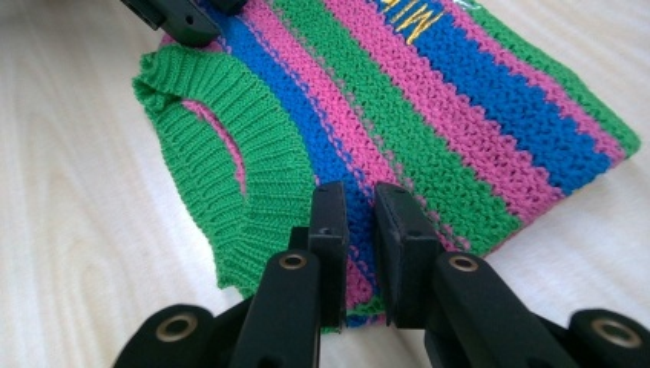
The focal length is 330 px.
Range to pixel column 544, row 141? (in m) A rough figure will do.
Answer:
0.08 m
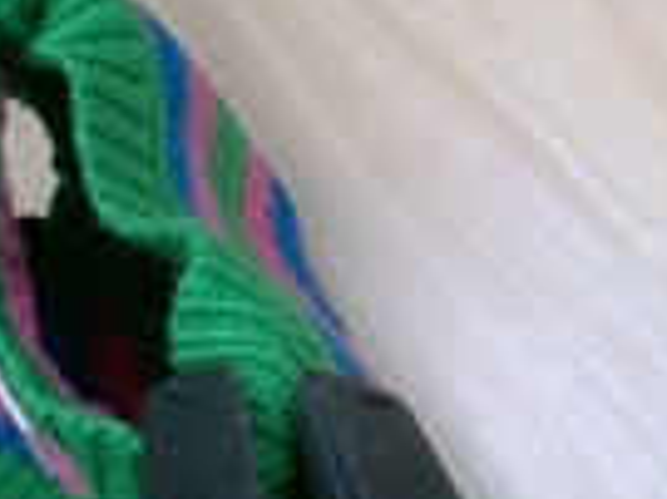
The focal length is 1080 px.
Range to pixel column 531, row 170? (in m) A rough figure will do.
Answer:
0.27 m
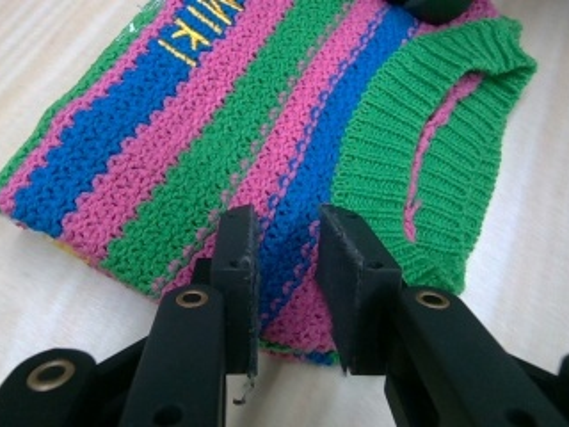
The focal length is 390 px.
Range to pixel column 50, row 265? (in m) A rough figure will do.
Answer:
0.12 m
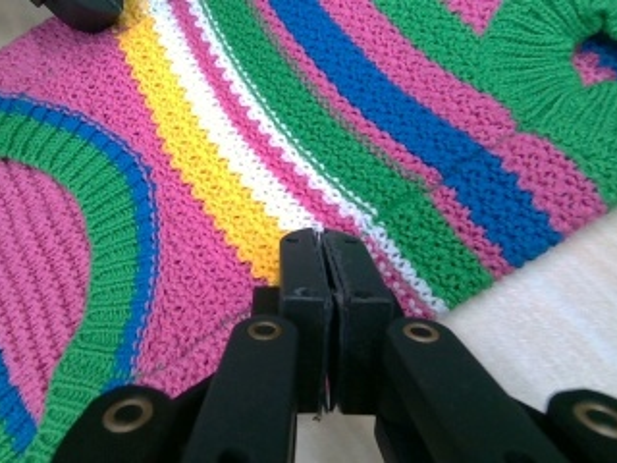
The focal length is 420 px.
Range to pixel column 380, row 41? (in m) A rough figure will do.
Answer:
0.12 m
